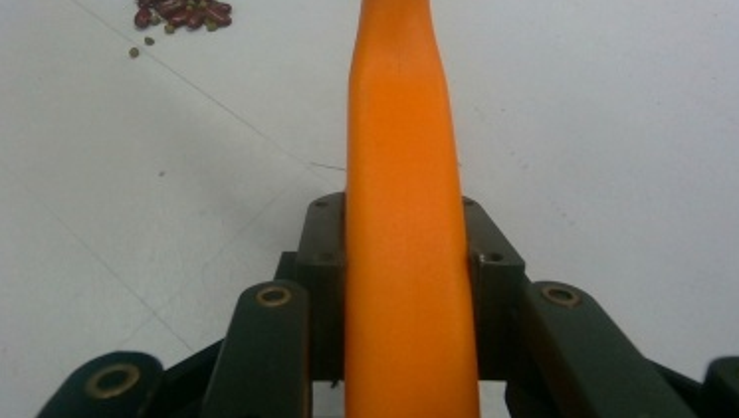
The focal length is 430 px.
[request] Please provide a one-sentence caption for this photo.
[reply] A black robotic gripper holds a long orange object above a pale surface, with a small pile of beans nearby.
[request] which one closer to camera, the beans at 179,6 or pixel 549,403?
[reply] Should be pixel 549,403.
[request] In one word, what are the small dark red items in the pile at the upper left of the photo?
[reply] Beans
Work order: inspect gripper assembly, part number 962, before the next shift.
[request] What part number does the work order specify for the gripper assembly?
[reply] Part number 962
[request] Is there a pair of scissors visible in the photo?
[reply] No, there is not.
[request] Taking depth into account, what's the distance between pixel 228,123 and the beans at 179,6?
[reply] Straight line: 9.3 centimetres.
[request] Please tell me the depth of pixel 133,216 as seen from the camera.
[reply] 18.8 centimetres or so.
